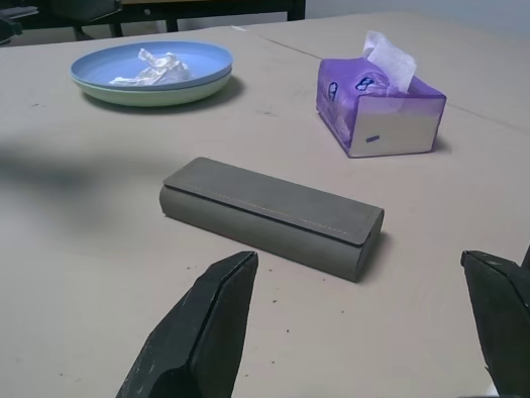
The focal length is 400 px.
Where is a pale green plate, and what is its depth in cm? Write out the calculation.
Pixel: (128, 96)
Endpoints: (86, 94), (219, 89)
Size in the image = √((219 − 86)² + (94 − 89)²) = 133 px
True size ≈ 14.6 cm
Distance from the camera = focal length × true size ÷ size in the image = 400 × 14.6 ÷ 133 = 43.9 cm
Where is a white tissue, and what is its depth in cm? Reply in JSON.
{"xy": [396, 63], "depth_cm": 38.0}
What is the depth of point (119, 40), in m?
0.68
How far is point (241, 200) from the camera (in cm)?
26.8
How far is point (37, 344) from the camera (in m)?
0.20
